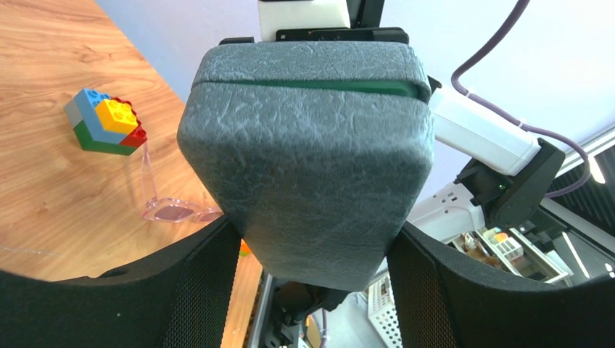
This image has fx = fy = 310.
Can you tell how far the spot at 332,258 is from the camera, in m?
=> 0.136 meters
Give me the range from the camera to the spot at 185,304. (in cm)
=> 8.3 centimeters
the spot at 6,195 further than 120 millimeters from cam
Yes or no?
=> yes
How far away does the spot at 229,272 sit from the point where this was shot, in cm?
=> 12.4 centimeters
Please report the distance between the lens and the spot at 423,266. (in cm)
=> 9.4 centimeters
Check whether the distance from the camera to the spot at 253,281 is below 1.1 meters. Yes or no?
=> yes
